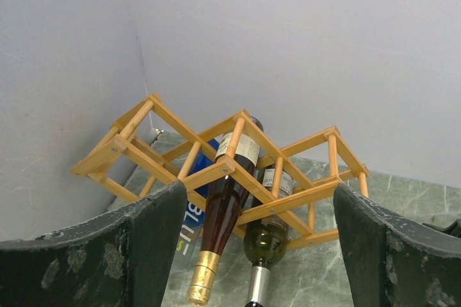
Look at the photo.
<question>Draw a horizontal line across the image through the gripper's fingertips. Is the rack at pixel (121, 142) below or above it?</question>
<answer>above</answer>
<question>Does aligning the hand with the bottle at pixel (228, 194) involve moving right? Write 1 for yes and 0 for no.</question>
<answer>0</answer>
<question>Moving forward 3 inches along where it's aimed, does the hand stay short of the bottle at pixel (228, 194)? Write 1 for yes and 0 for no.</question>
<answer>1</answer>
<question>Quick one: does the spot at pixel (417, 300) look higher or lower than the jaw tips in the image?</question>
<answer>lower</answer>
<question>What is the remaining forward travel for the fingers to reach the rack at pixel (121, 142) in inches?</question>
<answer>about 6.6 inches</answer>
